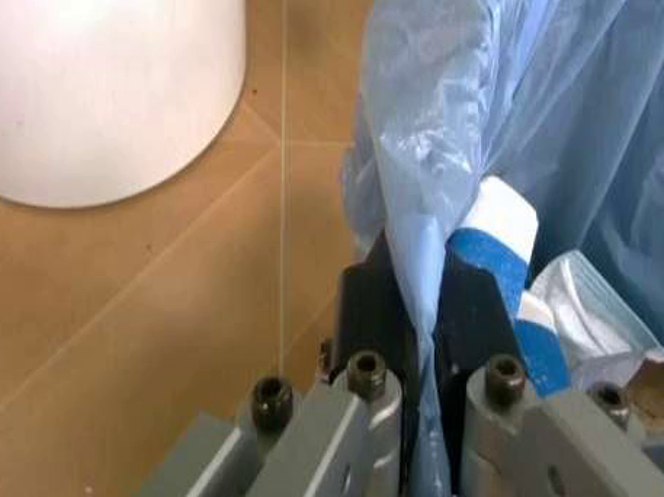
how far is the light-blue bag at [606, 109] from the surface at [345, 103] in real life
Report lengths in centimetres.
~41.2 centimeters

in the picture how much farther away the surface at [334, 159] is than the surface at [239, 380]
Report lengths in centimetres.
~11.2 centimeters

What's the camera's distance to the light-blue bag at [606, 109]? Report lengths in centimetres.
~18.6 centimeters

Give me the depth of the surface at [589, 353]. Report lengths in centimetres.
~22.2 centimeters

Can you estimate how far the surface at [334, 159] is from the surface at [239, 380]? Report lengths in centimetres.
~21.7 centimeters

